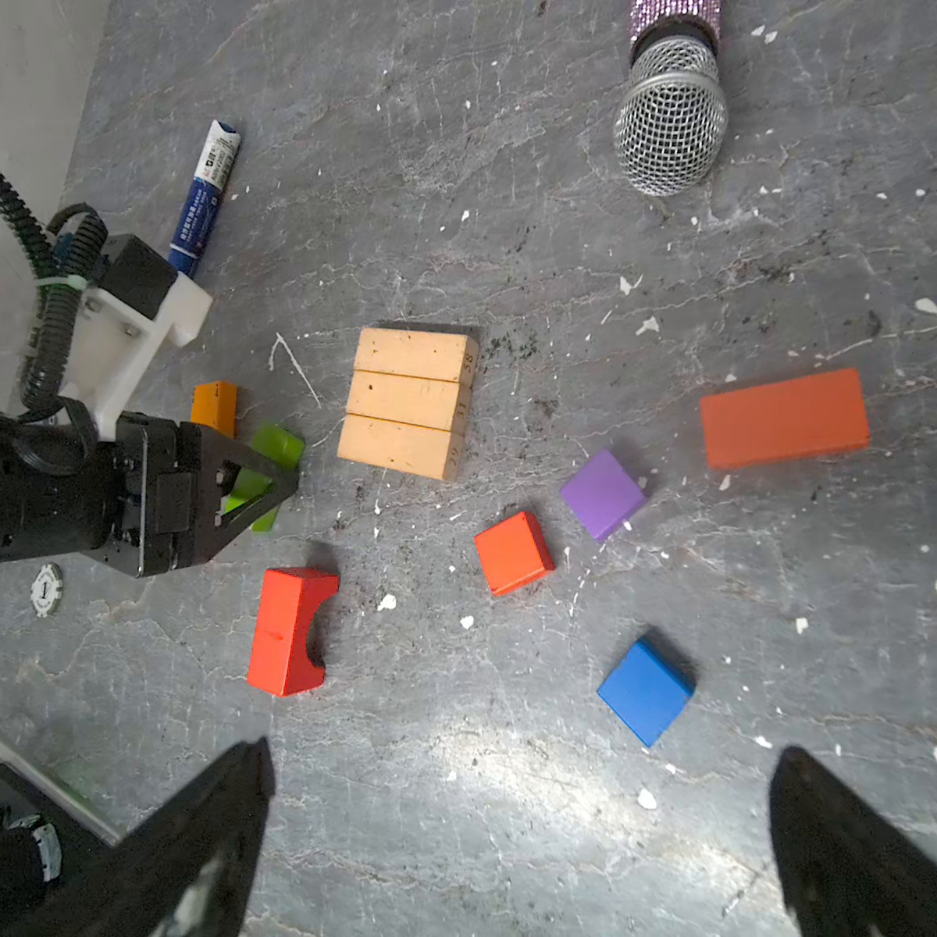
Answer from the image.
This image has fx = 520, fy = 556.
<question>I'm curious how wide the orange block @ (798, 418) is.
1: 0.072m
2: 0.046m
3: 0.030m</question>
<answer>3</answer>
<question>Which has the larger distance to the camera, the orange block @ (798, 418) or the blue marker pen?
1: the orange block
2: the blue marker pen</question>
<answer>2</answer>
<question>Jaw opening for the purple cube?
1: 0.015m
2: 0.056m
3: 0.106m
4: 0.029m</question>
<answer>4</answer>
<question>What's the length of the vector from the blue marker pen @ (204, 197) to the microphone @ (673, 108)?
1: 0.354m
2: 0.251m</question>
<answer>1</answer>
